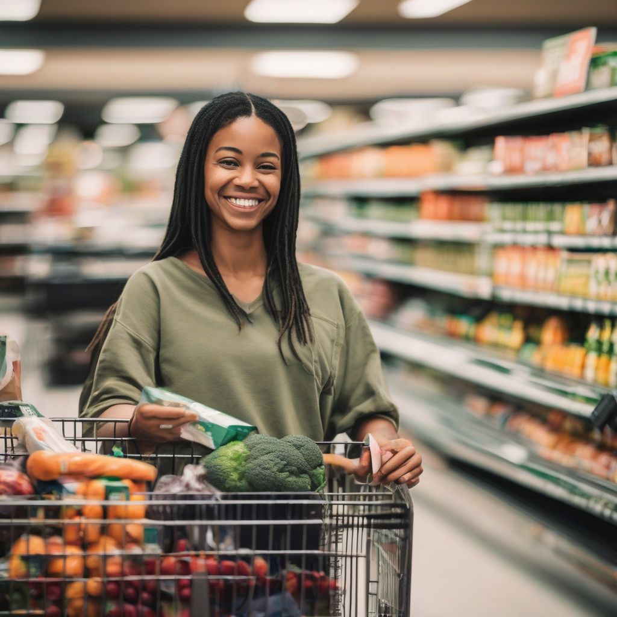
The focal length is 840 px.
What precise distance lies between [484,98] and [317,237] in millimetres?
2495

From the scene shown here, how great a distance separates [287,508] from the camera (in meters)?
1.28

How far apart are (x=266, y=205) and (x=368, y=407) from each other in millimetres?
491

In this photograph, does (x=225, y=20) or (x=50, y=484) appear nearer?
(x=50, y=484)

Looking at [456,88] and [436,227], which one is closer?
[436,227]

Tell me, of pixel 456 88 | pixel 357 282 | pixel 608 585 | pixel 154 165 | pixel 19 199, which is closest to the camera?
pixel 608 585

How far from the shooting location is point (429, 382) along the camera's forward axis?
20.9ft

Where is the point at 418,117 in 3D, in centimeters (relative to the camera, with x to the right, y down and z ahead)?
(85, -149, 649)

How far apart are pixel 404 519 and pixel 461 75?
12.0m

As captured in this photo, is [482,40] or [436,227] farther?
[482,40]

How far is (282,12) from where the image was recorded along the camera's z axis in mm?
7898

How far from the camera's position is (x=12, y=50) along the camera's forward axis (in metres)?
9.39

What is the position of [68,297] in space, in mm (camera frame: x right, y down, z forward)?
(-2236, -98, 7777)

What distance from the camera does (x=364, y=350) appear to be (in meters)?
1.89

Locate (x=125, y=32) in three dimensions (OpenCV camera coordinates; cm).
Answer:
(-192, -288, 874)

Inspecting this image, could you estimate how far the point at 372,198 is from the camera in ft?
25.8

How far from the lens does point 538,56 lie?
10.4m

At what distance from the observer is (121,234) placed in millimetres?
8945

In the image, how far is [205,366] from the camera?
171cm

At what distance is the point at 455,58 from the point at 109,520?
35.4ft

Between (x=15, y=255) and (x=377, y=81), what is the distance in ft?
26.7

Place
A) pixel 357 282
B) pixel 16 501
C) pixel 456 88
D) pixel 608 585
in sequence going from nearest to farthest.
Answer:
1. pixel 16 501
2. pixel 608 585
3. pixel 357 282
4. pixel 456 88

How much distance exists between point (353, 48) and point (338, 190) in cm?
173
